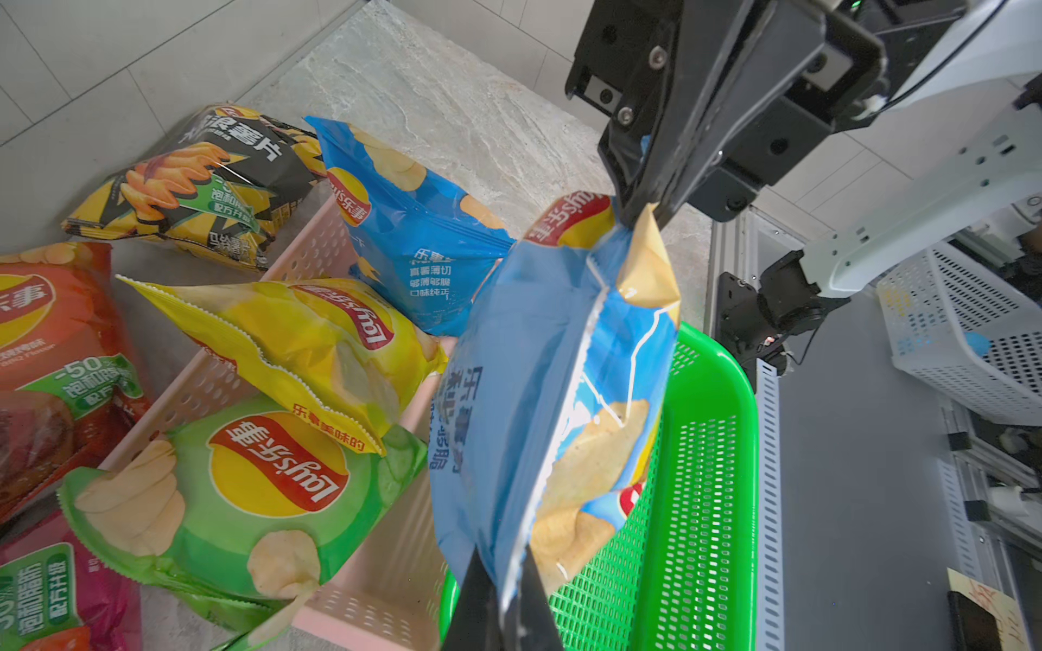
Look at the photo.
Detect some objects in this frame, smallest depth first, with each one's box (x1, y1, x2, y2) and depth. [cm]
- green chip bag: [59, 394, 426, 651]; 19.7 cm
- yellow chip bag: [118, 277, 447, 456]; 22.4 cm
- white plastic basket: [100, 196, 446, 651]; 31.6 cm
- black chip bag: [62, 105, 315, 270]; 32.4 cm
- green plastic basket: [550, 323, 759, 651]; 36.7 cm

